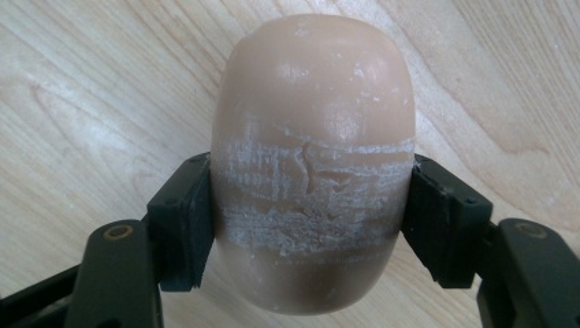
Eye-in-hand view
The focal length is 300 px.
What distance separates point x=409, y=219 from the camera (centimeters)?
8.6 centimeters

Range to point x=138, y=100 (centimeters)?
11.1 centimeters

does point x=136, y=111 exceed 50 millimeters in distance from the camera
yep

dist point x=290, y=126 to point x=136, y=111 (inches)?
3.0 inches

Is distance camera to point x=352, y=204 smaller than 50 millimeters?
nope

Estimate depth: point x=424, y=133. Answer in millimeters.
118 millimeters

